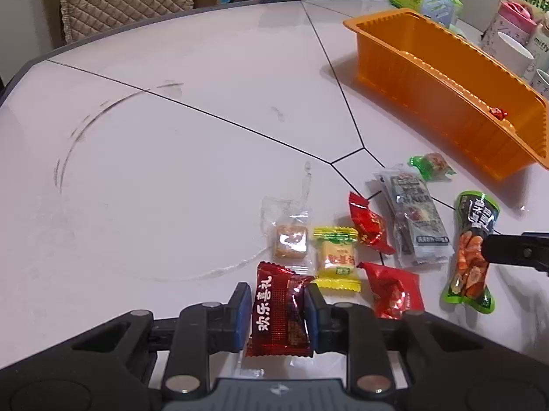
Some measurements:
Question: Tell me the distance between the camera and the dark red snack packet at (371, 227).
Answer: around 8.6 inches

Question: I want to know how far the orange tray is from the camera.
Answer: around 10.6 inches

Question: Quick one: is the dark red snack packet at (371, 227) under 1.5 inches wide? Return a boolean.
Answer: true

